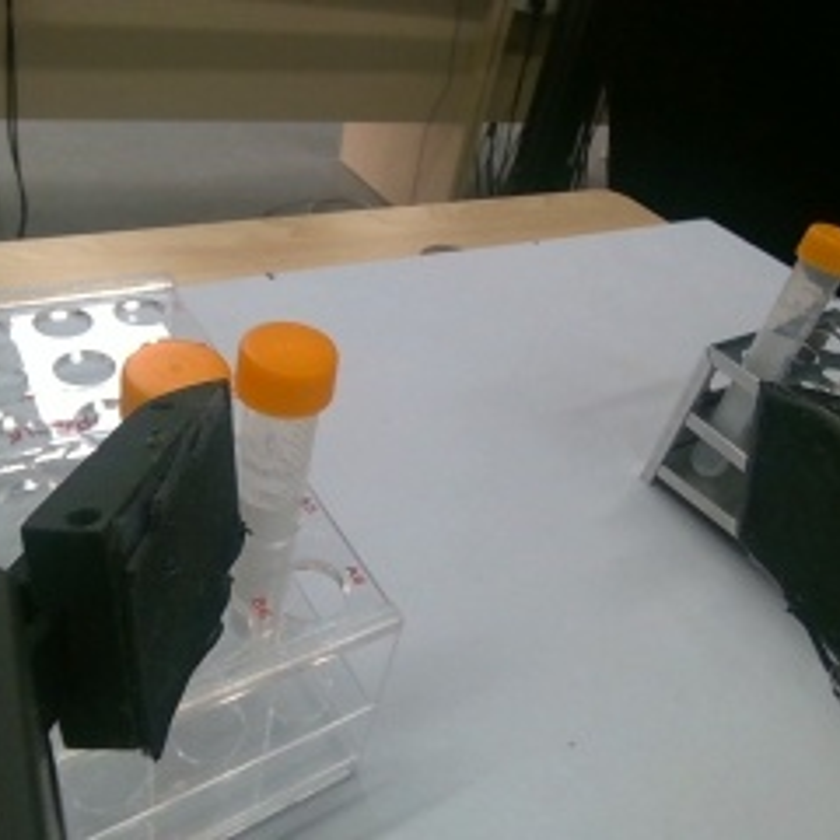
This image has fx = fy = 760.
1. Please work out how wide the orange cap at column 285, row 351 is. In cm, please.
My estimate is 2 centimeters.
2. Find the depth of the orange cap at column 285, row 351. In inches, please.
It's roughly 6 inches from the lens.
